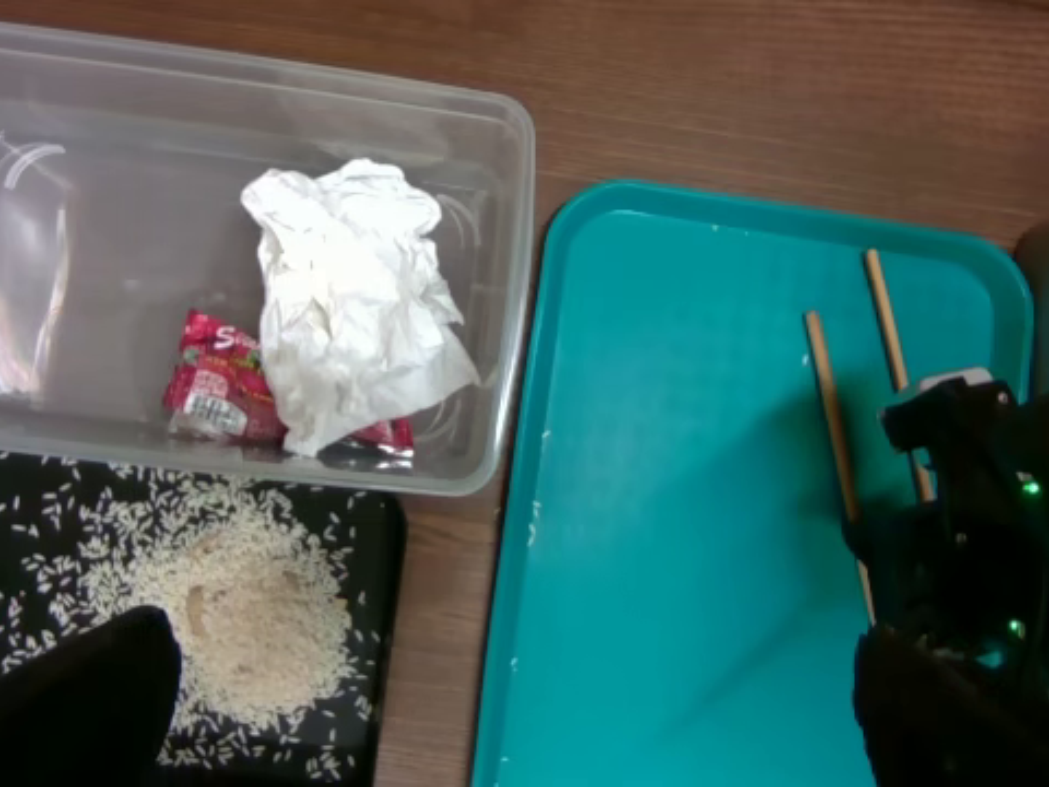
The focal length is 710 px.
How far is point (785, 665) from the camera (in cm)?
42.1
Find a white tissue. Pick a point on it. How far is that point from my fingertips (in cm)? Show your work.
Where the fingertips would meet: pixel (513, 647), depth ≈ 9.5 cm
White tissue: pixel (355, 307), depth ≈ 37.4 cm
Ahead = object depth - fingertip depth = 37.4 - 9.5 = 27.9 cm
Right of the fingertips ≈ -8.6 cm
Down from the fingertips ≈ -8.1 cm
Total distance = sqrt(ahead^2 + right^2 + down^2) = sqrt(27.9^2 + (-8.6)^2 + (-8.1)^2) = 30.3 cm
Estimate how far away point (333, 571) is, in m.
0.41
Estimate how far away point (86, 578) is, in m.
0.40
